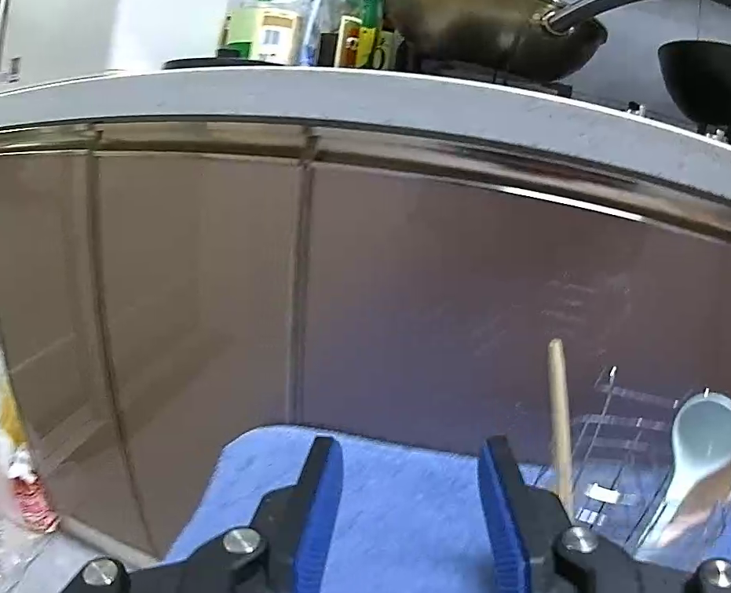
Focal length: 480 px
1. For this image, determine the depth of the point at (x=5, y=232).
517 millimeters.
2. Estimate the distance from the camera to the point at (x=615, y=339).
Roughly 377 millimeters.
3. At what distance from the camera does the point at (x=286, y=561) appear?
72 millimeters, roughly.
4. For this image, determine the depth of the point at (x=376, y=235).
Somewhere near 401 millimeters.
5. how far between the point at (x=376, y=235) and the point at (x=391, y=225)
Close to 16 millimeters.
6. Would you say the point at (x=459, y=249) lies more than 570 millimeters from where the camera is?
no
